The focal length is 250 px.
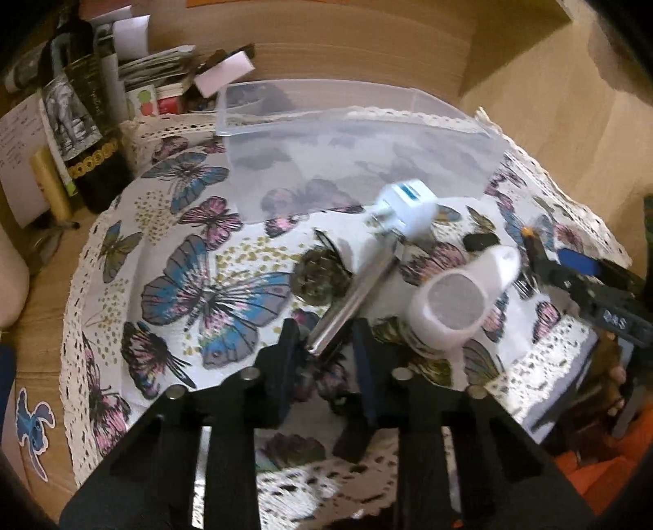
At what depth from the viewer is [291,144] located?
13.2cm

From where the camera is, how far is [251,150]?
0.12m

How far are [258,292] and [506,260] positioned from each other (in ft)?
0.51

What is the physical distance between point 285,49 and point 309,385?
1.350 feet

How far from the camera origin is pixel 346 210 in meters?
0.18

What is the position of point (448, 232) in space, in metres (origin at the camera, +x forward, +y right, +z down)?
(0.179, 0.096, -0.024)

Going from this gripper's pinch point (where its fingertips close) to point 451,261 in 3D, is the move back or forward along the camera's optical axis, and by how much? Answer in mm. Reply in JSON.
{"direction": "forward", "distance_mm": 29}

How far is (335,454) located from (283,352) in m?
0.05

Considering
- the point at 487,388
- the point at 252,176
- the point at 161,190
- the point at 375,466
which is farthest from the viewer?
the point at 161,190

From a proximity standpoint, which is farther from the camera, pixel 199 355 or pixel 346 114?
pixel 346 114

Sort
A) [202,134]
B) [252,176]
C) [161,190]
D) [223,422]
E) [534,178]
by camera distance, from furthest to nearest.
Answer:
[534,178]
[202,134]
[161,190]
[252,176]
[223,422]

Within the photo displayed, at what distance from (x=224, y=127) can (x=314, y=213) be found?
8.7 centimetres

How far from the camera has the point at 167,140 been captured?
0.21 meters

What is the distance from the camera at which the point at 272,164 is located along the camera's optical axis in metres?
0.14

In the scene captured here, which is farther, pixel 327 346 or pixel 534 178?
pixel 534 178

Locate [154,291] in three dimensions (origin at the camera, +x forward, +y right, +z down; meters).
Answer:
(0.120, -0.100, 0.016)

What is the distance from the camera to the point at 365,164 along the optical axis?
0.533 feet

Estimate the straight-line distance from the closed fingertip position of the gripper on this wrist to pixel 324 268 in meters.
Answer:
0.03

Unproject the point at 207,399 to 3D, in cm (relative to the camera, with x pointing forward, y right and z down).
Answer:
(6.4, -3.8, 4.3)

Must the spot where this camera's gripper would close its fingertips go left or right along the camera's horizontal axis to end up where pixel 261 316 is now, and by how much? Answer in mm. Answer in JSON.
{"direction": "left", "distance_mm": 33}

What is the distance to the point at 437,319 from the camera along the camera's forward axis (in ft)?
0.32

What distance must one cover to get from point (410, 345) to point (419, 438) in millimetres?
74

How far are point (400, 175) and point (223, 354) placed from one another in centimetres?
17.2

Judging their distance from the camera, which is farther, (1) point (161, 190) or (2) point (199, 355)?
(1) point (161, 190)

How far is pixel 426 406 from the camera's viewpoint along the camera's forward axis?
0.06m

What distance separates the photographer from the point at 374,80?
34.8 centimetres

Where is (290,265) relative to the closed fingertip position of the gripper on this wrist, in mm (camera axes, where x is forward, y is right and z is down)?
(14, -21, -34)
